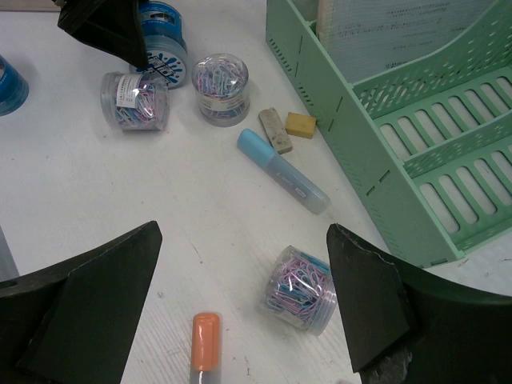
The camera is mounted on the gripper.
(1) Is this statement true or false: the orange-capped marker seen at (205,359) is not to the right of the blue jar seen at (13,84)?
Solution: false
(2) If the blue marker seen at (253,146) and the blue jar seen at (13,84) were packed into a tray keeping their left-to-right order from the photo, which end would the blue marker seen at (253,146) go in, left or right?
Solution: right
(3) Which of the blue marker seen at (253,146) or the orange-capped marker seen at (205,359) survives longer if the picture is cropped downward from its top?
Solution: the orange-capped marker
